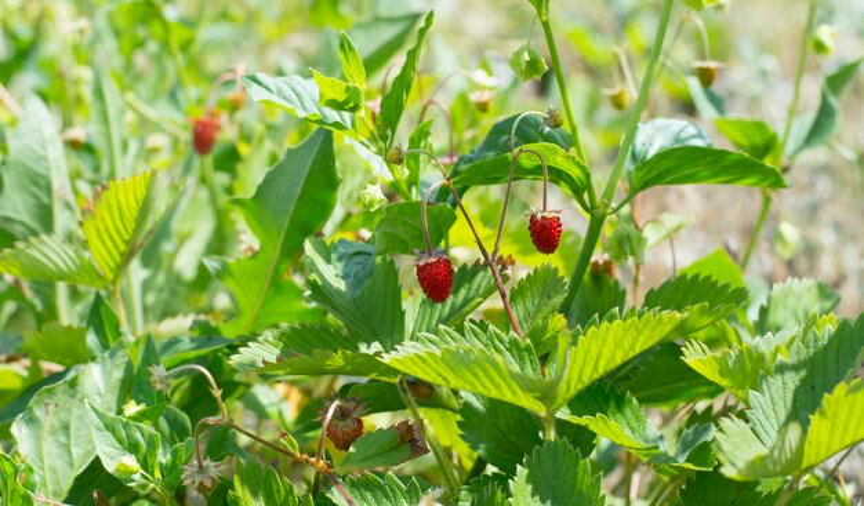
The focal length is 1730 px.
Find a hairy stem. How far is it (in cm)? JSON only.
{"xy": [432, 443], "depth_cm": 41.8}
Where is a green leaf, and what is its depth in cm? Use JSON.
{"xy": [282, 233], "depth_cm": 47.0}
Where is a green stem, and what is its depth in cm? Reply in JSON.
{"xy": [566, 99], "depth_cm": 40.3}
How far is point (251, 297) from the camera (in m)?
0.482
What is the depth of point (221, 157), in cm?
59.9
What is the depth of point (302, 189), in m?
0.464
